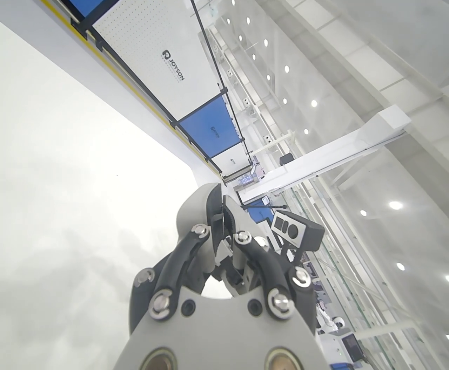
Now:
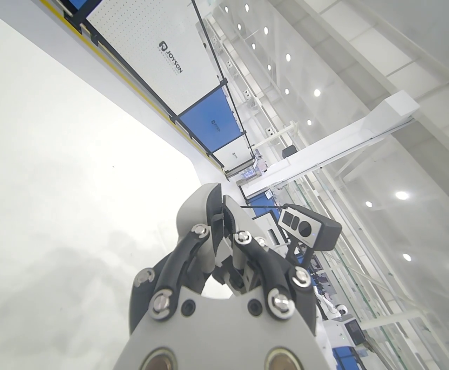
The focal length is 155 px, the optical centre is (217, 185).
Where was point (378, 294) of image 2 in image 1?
[372, 304]
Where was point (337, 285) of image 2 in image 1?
[332, 293]
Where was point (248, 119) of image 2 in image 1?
[246, 126]
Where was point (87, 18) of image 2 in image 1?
[93, 25]
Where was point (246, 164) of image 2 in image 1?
[244, 170]
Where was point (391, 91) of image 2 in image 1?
[385, 105]
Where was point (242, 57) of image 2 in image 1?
[242, 66]
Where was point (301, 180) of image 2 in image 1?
[298, 188]
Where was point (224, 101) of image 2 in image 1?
[223, 108]
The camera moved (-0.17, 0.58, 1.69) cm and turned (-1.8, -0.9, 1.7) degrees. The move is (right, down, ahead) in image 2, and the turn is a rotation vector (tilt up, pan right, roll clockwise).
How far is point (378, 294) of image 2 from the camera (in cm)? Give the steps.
Same point in image 1: (372, 304)
Lens distortion: small
Corrected for the turn = (372, 304) rotated by (1.8, 0.9, -1.7) degrees = (377, 294)
Shift in x = 377 - 378 = -1 px, too small to triangulate
Depth by eye ≈ 375.5 cm
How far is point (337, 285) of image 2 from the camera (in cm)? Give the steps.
Same point in image 1: (332, 293)
Lens distortion: small
Corrected for the turn = (332, 293) rotated by (1.8, 0.9, -1.7) degrees = (336, 284)
Shift in x = 336 - 337 = -1 px, too small to triangulate
Depth by eye ≈ 413.4 cm
